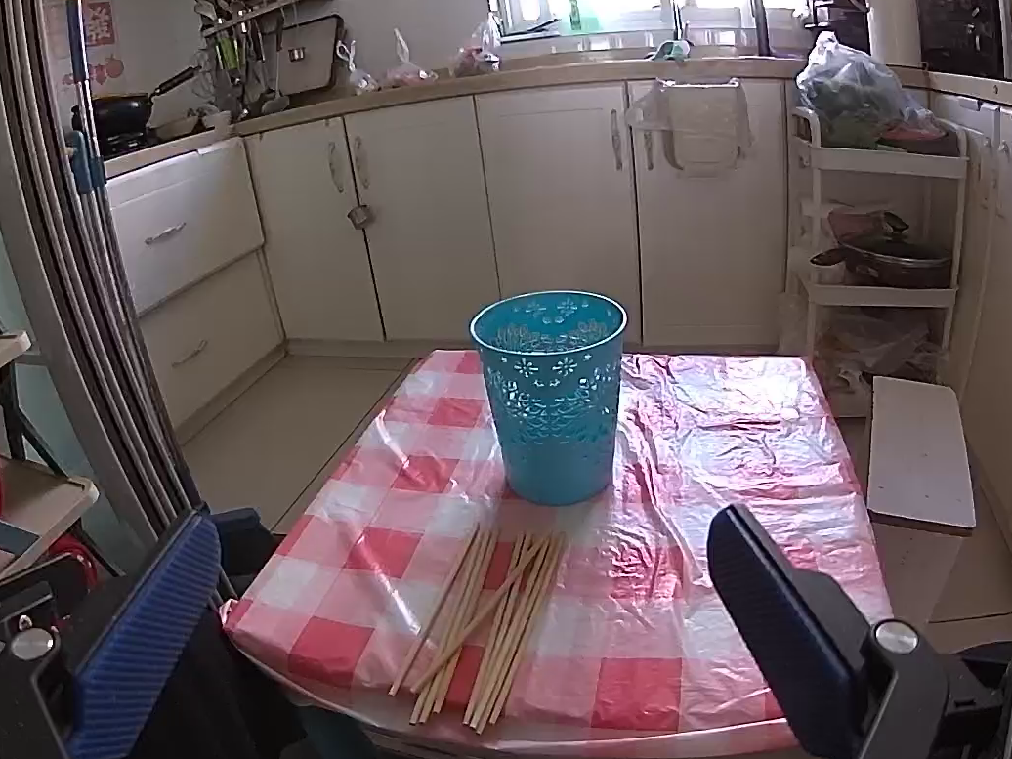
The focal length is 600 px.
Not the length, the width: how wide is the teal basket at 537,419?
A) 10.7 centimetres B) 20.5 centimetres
A)
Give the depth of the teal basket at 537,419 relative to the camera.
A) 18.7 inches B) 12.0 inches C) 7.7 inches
A)
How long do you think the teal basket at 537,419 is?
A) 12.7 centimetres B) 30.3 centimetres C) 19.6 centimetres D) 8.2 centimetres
C)
